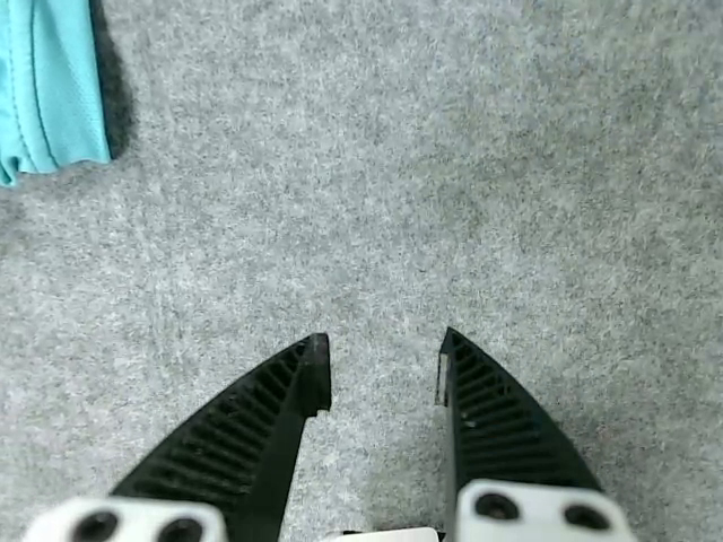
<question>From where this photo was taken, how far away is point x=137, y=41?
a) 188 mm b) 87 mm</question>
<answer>a</answer>
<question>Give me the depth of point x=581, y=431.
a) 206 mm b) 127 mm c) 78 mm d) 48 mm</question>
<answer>a</answer>
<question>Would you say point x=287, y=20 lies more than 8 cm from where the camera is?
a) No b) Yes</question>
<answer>b</answer>
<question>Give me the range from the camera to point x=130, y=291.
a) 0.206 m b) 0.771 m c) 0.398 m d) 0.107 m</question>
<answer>a</answer>
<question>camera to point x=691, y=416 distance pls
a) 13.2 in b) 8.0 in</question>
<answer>b</answer>
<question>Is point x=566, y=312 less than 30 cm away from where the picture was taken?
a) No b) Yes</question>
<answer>b</answer>
